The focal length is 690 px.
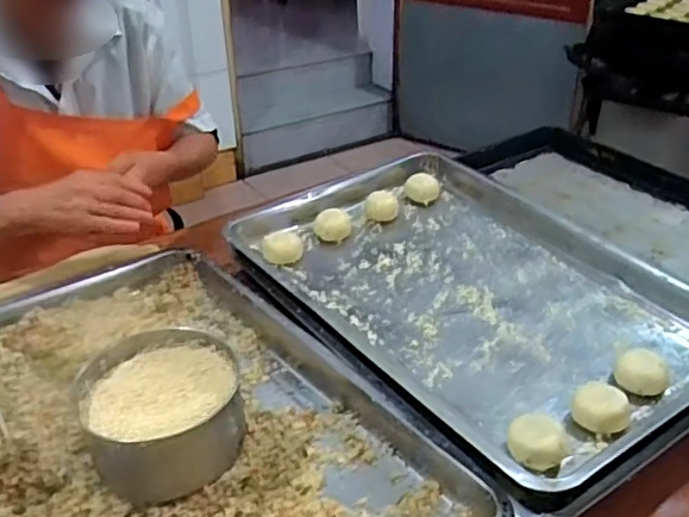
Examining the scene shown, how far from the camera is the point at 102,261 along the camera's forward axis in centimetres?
95.9

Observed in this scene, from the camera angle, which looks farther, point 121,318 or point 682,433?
point 121,318

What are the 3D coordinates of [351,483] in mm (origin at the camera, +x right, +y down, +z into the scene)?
(7, 213, 654)

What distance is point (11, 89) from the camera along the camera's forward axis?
950mm

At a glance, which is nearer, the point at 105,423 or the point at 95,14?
the point at 105,423

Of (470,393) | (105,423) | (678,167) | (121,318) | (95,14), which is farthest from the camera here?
(678,167)

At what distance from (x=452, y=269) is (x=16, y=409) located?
0.539 metres

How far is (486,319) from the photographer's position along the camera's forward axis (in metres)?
0.829

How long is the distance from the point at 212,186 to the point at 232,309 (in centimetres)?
182.7

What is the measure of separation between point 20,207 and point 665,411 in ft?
2.509

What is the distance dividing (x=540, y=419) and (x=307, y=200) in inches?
20.16

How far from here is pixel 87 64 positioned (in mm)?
991

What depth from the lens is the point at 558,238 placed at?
967 mm

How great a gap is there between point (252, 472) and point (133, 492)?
0.335ft

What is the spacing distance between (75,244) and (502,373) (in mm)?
733

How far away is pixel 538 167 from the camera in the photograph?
5.161ft

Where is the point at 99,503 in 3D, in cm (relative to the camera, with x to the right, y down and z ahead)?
(-21.4, 21.4, 61.8)

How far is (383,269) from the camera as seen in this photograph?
36.45 inches

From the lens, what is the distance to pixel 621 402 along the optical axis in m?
0.661

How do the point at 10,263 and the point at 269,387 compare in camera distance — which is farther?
the point at 10,263

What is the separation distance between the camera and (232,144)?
105.99 inches

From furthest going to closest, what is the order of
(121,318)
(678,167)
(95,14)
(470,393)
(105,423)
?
(678,167) → (95,14) → (121,318) → (470,393) → (105,423)

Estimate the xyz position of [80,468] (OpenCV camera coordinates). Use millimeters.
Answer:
(-234, 186, 627)
